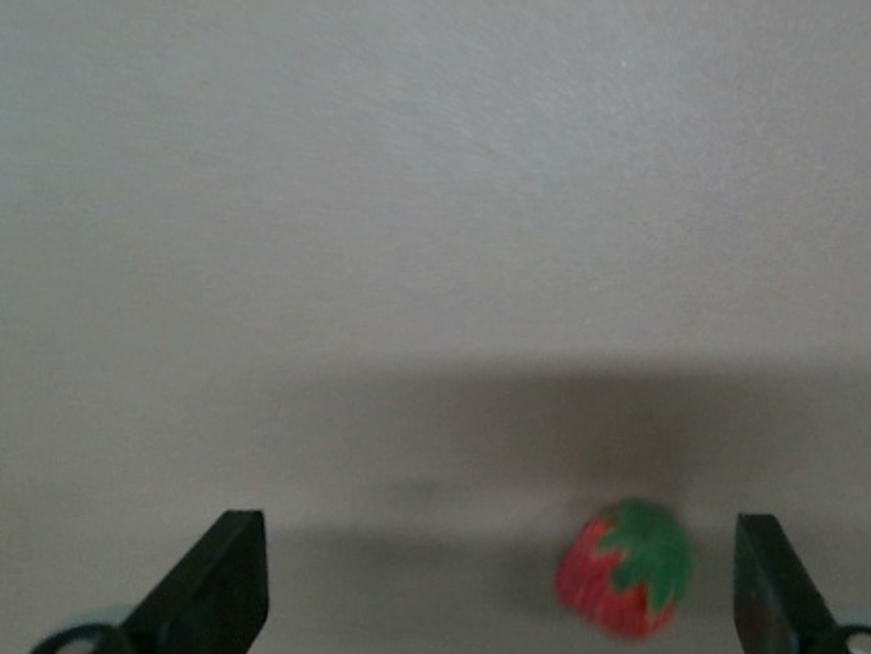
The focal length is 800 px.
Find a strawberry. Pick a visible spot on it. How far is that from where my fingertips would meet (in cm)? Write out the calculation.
Where the fingertips would meet: pixel (502, 531), depth: about 16.4 cm
Strawberry: pixel (624, 571), depth: about 19.8 cm
Forward = object depth - fingertip depth = 19.8 - 16.4 = 3.4 cm
Right of the fingertips: about 2.8 cm
Down from the fingertips: about 2.3 cm
Distance = sqrt(forward^2 + right^2 + down^2) = sqrt(3.4^2 + 2.8^2 + 2.3^2) = 5.0 cm
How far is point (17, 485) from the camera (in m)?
0.222
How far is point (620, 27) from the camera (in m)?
0.216
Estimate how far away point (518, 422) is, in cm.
21.7
